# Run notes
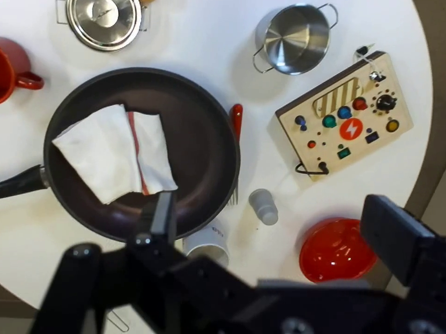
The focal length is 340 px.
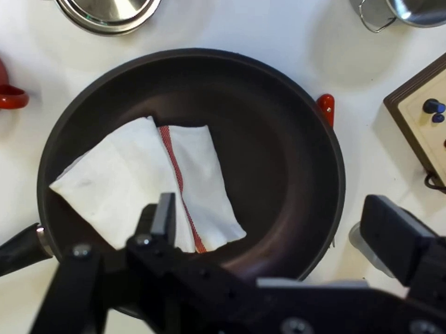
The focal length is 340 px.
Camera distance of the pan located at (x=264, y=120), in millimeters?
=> 375 mm.
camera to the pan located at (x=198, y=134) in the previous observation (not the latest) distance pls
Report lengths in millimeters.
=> The depth is 585 mm.
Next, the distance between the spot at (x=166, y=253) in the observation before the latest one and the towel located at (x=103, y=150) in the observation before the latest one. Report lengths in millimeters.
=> I get 478 mm.
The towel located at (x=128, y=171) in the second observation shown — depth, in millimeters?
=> 351 mm or so.
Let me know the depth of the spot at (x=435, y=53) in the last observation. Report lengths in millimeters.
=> The spot at (x=435, y=53) in the last observation sits about 370 mm away.
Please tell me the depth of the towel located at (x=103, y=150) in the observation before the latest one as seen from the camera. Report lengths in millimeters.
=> About 547 mm from the camera.
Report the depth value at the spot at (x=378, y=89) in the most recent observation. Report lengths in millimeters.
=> Looks like 378 mm.
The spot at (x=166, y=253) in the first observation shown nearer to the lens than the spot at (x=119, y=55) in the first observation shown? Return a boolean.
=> true
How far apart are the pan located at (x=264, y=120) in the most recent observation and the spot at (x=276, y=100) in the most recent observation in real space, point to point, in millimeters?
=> Best guess: 36 mm.
